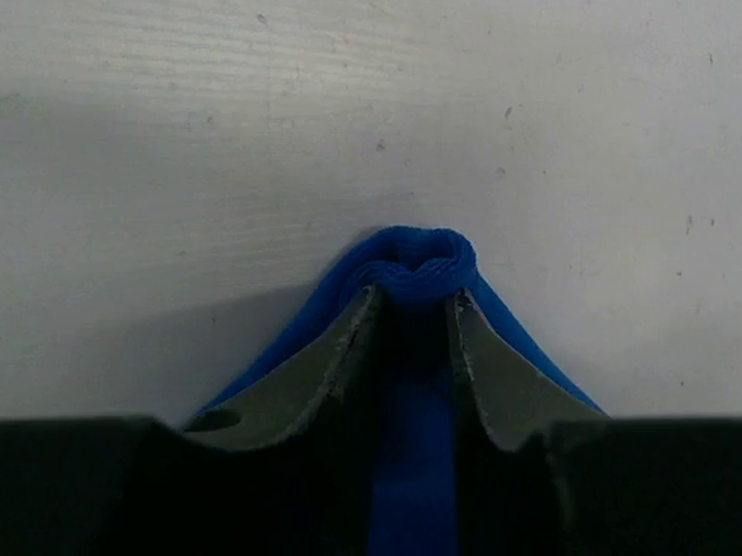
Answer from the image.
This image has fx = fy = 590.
* **fingertips to the blue cloth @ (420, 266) along approach axis:** 7 millimeters
